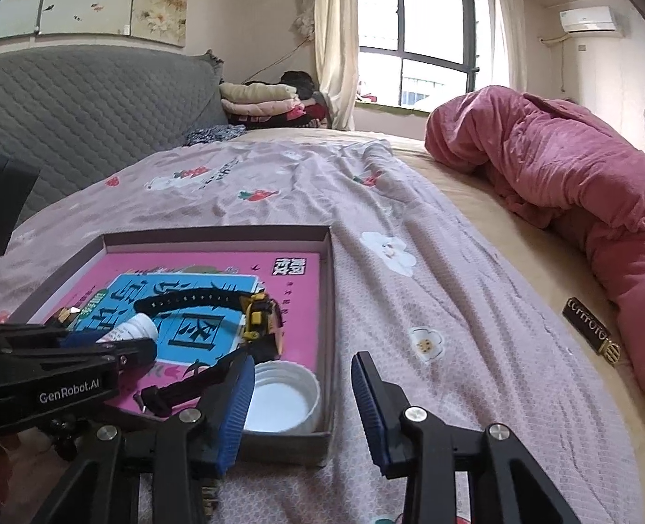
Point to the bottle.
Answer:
(132,331)
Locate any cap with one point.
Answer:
(282,399)
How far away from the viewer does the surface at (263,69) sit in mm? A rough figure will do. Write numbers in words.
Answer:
two thousand two hundred ninety-six millimetres
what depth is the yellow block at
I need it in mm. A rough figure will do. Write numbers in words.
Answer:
not in this picture
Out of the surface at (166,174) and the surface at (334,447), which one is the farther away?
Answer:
the surface at (166,174)
